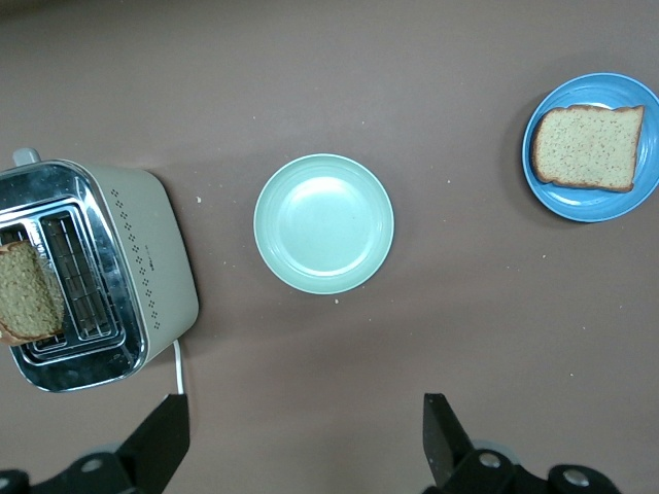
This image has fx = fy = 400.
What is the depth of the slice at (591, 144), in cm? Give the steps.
Physical size ≈ 13.8 cm
Edges: (533, 139), (636, 149)
Apparent size = √((636 − 533)² + (149 − 139)²) = 103 px
Depth = focal length × physical size ÷ apparent size = 400 × 13.8 ÷ 103 = 53.6 cm
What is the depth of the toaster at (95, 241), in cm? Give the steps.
Physical size ≈ 23.8 cm
Edges: (88, 165), (109, 381)
Apparent size = √((109 − 88)² + (381 − 165)²) = 217 px
Depth = focal length × physical size ÷ apparent size = 400 × 23.8 ÷ 217 = 43.9 cm
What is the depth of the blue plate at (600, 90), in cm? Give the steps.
Physical size ≈ 19.7 cm
Edges: (590, 74), (590, 221)
Apparent size = 221 − 74 = 147 px
Depth = focal length × physical size ÷ apparent size = 400 × 19.7 ÷ 147 = 53.6 cm
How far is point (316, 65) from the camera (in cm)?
55.7
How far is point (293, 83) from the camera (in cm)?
56.2
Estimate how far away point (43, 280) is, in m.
0.44
